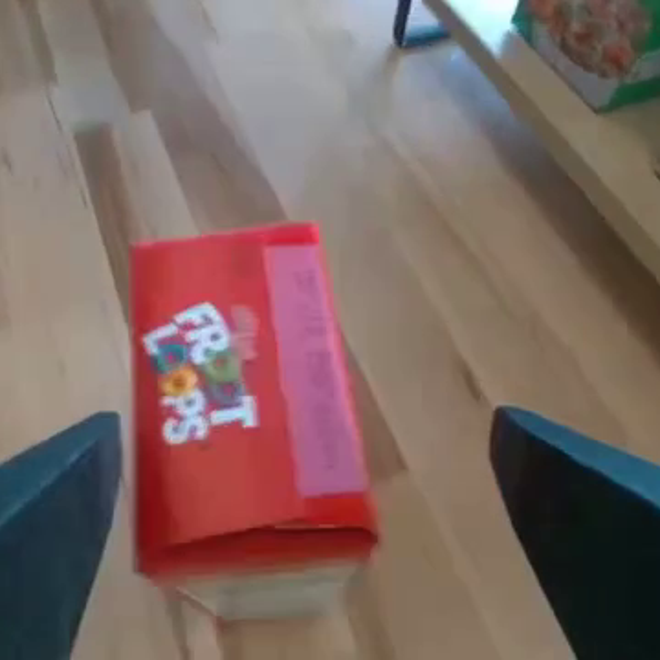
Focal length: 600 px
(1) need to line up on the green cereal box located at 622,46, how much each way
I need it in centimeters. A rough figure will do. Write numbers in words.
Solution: right fourteen centimetres, up eight centimetres
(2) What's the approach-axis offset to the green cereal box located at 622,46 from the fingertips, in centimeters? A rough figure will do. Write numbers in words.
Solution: seventeen centimetres
